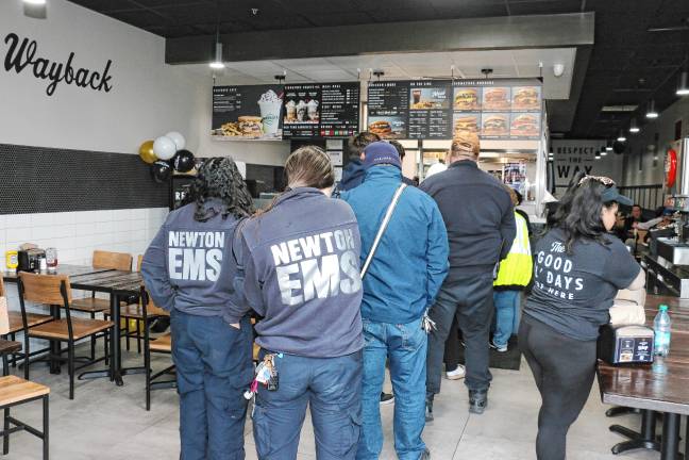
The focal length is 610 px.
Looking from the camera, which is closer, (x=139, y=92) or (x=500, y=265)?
(x=500, y=265)

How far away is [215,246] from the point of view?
9.12 ft

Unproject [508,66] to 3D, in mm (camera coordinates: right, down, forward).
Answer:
(1904, -1892, 7031)

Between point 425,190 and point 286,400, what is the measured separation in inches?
79.4

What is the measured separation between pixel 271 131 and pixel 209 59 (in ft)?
3.72

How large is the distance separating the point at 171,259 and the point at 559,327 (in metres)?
1.75

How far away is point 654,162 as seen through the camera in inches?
610

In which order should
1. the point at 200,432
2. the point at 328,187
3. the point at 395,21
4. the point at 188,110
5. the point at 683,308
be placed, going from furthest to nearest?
the point at 188,110
the point at 395,21
the point at 683,308
the point at 200,432
the point at 328,187

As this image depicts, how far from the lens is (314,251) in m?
2.16

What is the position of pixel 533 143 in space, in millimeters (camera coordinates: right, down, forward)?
(2145, -985, 6895)

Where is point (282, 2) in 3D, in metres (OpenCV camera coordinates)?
(-0.59, -2.14, 5.73)

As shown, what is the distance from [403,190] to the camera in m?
2.91

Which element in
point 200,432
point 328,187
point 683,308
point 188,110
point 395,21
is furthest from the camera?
point 188,110

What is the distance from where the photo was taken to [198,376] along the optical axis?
283cm

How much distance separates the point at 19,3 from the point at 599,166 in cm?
2133

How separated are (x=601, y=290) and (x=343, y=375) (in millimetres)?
1108

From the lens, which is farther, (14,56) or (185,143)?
(185,143)

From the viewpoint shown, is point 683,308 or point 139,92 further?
point 139,92

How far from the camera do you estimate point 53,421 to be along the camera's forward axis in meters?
3.92

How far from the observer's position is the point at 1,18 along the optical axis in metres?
5.01

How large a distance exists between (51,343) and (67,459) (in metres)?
1.94

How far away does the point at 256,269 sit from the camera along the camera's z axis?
2193 millimetres

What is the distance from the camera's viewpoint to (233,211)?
2854mm
